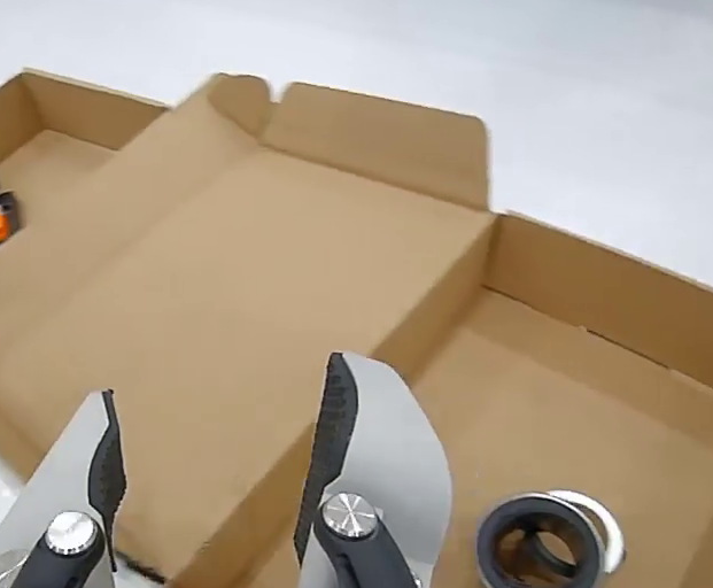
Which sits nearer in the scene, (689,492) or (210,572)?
(210,572)

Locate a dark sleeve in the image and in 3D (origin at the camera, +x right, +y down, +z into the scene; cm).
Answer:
[537, 557], at (8.8, 13.0, 27.8)

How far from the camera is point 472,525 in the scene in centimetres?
32.1

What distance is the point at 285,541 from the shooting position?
0.997 ft

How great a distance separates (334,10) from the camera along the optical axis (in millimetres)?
2414

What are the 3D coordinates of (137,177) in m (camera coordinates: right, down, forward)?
(-0.178, -0.093, 0.437)

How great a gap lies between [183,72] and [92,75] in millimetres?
398

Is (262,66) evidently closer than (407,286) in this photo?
No

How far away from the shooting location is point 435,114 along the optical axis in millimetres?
408

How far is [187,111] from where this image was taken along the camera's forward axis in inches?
19.10

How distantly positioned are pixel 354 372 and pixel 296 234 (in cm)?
29.6

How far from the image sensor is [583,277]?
39.9cm

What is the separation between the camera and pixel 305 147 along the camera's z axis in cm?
46.1

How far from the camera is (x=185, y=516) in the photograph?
253 mm

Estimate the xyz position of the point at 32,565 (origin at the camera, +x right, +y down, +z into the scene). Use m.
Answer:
(-0.047, 0.039, 0.068)

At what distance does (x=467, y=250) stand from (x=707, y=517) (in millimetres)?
206

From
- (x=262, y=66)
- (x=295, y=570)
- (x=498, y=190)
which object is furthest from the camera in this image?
(x=262, y=66)

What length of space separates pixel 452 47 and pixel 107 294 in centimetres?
204.2
